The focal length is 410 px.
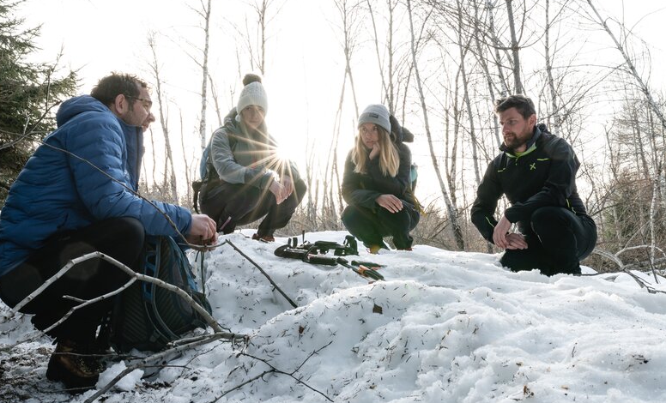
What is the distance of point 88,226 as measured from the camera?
6.80 feet

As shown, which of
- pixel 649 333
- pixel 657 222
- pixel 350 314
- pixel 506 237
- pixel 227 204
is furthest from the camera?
pixel 657 222

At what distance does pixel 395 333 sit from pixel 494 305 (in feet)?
1.62

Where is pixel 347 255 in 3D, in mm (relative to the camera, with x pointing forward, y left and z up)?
(3558, -123, -470)

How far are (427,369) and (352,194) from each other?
3.33 metres

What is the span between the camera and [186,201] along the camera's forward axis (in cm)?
1871

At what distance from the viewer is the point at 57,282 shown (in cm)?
197

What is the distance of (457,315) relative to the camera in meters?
1.68

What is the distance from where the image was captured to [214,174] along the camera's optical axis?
4.54 m

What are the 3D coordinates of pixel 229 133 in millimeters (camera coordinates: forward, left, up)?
(4481, 1110, 733)

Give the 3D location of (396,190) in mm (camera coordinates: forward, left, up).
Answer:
(4682, -726, 121)

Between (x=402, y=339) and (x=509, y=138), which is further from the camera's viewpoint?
(x=509, y=138)

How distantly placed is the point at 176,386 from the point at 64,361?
1.82 feet

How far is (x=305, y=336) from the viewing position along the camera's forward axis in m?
1.88

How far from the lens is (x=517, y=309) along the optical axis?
1.83 metres

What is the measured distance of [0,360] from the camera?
7.20 feet

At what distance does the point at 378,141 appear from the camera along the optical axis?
4.65 metres

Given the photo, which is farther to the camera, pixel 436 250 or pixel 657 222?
pixel 657 222

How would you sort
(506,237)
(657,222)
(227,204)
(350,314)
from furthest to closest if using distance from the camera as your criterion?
(657,222)
(227,204)
(506,237)
(350,314)

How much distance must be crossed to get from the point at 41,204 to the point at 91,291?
48 centimetres

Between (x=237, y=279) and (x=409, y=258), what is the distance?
157 cm

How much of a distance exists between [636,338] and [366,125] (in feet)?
11.6

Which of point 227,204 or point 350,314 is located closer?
point 350,314
